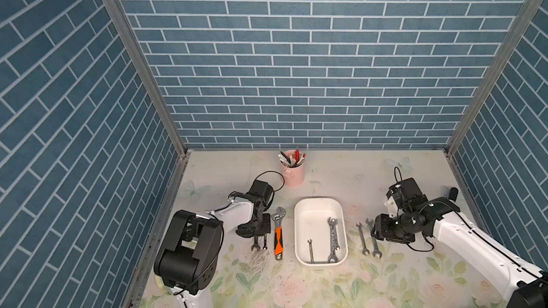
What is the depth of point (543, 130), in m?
0.785
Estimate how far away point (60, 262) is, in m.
0.643
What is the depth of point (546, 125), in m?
0.783
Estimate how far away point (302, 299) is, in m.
0.838
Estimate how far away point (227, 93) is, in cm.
104.9
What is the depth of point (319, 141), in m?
1.242
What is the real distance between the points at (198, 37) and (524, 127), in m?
1.047
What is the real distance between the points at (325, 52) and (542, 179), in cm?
74.3
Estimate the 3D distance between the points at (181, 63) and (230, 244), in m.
0.637
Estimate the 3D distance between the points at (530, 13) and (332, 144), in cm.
76.2
